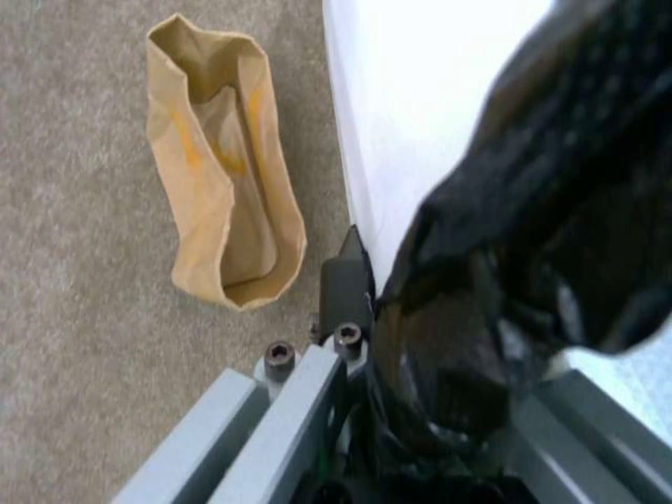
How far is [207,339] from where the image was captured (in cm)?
29.5

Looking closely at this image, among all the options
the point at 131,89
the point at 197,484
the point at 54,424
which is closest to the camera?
the point at 197,484

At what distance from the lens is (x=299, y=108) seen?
34.7 centimetres

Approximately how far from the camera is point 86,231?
0.28 m

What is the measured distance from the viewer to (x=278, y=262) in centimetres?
30.2

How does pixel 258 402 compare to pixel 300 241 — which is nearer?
pixel 258 402

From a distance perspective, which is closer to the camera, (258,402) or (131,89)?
(258,402)

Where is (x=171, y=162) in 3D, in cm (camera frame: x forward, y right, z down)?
(29.0, -13.9, -5.7)

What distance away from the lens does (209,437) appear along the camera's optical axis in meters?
0.07

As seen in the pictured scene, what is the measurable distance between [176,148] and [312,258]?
0.459 ft

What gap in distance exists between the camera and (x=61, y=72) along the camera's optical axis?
284 mm

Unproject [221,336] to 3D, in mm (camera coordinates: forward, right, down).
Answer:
(298, -99, 56)

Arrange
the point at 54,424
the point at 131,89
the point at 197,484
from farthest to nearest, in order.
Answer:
1. the point at 131,89
2. the point at 54,424
3. the point at 197,484

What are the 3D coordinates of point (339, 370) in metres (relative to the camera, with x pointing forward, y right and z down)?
(0.086, 0.001, 0.022)

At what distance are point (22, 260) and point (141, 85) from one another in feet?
0.47

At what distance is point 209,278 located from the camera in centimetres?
23.6

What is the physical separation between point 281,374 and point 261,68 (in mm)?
228

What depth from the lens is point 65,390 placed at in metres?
0.26

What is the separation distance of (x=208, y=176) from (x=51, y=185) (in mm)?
130

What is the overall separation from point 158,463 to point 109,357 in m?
0.26

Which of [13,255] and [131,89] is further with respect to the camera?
[131,89]

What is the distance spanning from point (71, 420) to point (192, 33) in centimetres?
24.0

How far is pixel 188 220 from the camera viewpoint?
0.955 feet
